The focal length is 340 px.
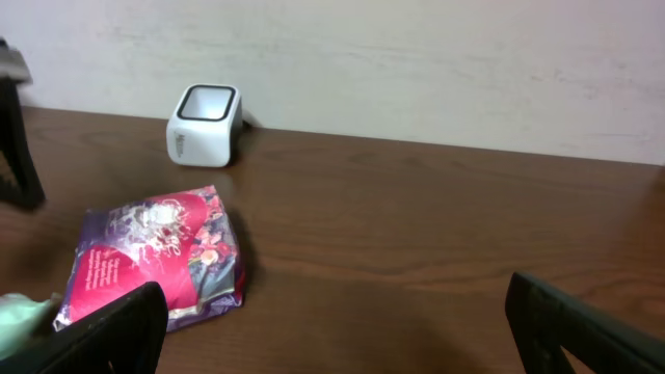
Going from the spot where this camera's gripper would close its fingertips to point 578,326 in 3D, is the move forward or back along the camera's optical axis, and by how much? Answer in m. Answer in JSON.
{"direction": "back", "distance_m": 0.026}

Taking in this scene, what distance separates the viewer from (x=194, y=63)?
57.6 cm

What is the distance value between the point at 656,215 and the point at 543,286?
0.542 meters

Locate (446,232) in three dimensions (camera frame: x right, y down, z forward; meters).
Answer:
(0.137, 0.055, 0.396)

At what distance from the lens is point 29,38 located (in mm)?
578

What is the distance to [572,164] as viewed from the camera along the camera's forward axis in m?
0.579

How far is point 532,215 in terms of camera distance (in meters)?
0.436

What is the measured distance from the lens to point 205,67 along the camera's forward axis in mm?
578

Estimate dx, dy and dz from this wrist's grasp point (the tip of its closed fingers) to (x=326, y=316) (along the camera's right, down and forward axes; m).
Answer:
(-0.002, 0.076, 0.191)

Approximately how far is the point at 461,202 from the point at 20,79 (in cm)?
46.8

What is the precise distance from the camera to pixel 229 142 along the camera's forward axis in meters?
0.467

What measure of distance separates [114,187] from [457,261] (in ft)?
1.387

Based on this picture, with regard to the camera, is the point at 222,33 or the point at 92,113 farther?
the point at 92,113

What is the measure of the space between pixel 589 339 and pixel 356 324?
23.3 centimetres

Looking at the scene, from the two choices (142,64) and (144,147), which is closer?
(144,147)

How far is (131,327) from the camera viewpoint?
0.260ft

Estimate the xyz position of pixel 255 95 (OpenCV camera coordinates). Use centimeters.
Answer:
(-13.1, -16.0, 59.5)

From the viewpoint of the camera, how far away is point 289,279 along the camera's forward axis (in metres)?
0.317

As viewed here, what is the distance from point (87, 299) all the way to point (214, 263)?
0.082 meters

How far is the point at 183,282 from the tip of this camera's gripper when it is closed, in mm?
185

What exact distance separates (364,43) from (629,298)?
46.3 cm

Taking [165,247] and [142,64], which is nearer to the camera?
[165,247]

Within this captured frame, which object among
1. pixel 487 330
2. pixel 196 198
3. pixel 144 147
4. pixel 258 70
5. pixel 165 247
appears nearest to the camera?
pixel 165 247

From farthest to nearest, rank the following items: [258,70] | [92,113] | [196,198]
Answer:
[92,113] > [258,70] > [196,198]

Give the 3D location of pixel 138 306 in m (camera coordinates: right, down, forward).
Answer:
(-0.047, 0.030, 0.082)

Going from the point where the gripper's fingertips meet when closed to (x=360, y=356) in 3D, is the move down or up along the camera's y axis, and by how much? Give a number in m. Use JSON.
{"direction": "down", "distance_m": 0.096}

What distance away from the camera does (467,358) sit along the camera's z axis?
0.261 m
